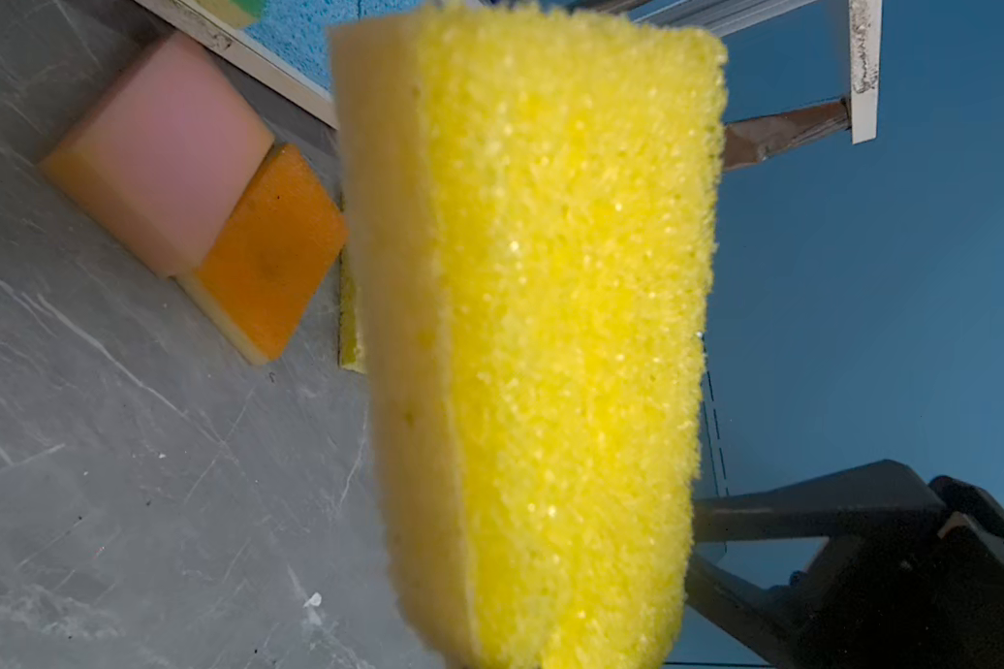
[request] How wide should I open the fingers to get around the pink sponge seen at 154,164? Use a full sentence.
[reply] For the pink sponge seen at 154,164, the width is 9.9 centimetres.
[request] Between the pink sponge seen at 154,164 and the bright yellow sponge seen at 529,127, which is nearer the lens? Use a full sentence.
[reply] In the comparison between the bright yellow sponge seen at 529,127 and the pink sponge seen at 154,164, the closer to the camera is the bright yellow sponge.
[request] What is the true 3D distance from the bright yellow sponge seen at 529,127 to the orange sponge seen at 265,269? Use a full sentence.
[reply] The 3D distance between the bright yellow sponge seen at 529,127 and the orange sponge seen at 265,269 comes to 32.4 centimetres.
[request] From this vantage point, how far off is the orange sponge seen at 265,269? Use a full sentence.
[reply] The depth of the orange sponge seen at 265,269 is 36.9 centimetres.
